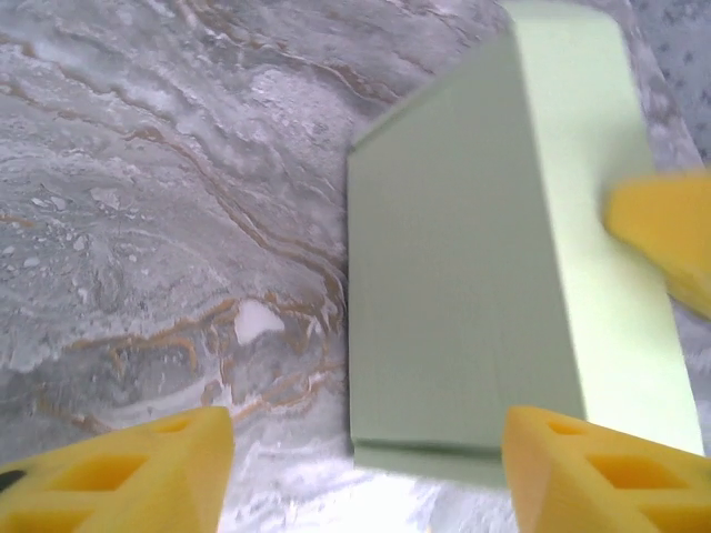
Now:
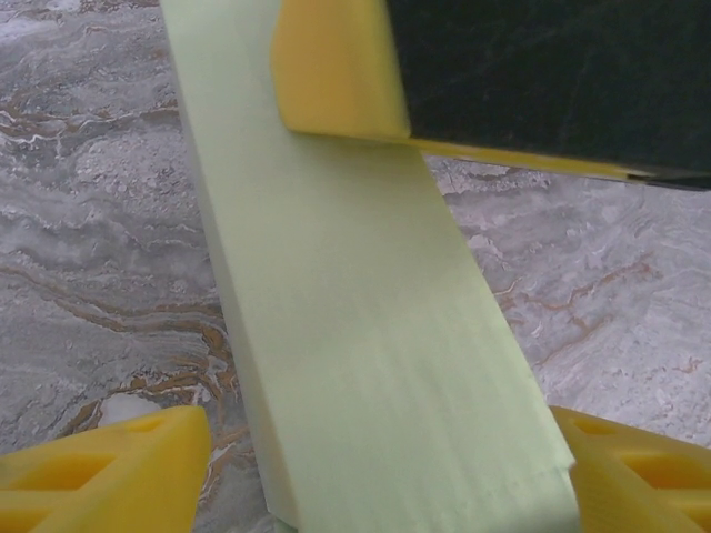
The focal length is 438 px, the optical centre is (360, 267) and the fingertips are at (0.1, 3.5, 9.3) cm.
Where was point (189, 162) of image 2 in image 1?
[340, 127]
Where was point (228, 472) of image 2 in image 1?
[322, 393]
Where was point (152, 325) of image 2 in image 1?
[289, 254]
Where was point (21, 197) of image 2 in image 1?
[202, 87]
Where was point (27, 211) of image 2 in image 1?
[205, 103]
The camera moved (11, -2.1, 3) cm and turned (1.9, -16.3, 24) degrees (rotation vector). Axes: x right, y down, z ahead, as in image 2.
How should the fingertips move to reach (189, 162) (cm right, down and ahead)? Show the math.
In image 1: (340, 127)
Lens distortion: small
With the camera's turn undone = (340, 127) rotated by (-1.9, 16.3, -24) degrees = (409, 136)
Disparity in x = 409 - 189 = 220 px
Pixels from centre = 409 - 360 = 49 px
Depth = (focal length * move right - pixels from centre * move ahead) / disparity = (438 * 11 - 49 * 3) / 220 = (4818 - 147) / 220 = 4671 / 220 = 21.2 cm
Right of the camera = (x - centre x) * depth / focal length = (189 - 360) * 21.2 / 438 = -8.3 cm
Down from the camera = (y - centre y) * depth / focal length = (162 - 267) * 21.2 / 438 = -5.1 cm
From the fingertips = (right, down, depth) - fingertips = (-8.3, -5.1, 21.2) - (0.1, 3.5, 9.3) = (-8.4, -8.6, 11.9) cm
Is that point where the fingertips would close? no
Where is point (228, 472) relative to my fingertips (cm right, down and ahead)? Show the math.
In image 1: (322, 393)
Lens distortion: small
With the camera's turn undone = (322, 393) rotated by (-1.9, 16.3, -24) degrees = (505, 391)
Disparity in x = 505 - 228 = 277 px
Pixels from centre = 505 - 360 = 145 px
Depth = (focal length * move right - pixels from centre * move ahead) / disparity = (438 * 11 - 145 * 3) / 277 = (4818 - 435) / 277 = 4383 / 277 = 15.8 cm
Right of the camera = (x - centre x) * depth / focal length = (228 - 360) * 15.8 / 438 = -4.8 cm
Down from the camera = (y - centre y) * depth / focal length = (472 - 267) * 15.8 / 438 = 7.4 cm
From the fingertips = (right, down, depth) - fingertips = (-4.8, 7.4, 15.8) - (0.1, 3.5, 9.3) = (-4.9, 3.9, 6.5) cm
Is that point where the fingertips would close? no
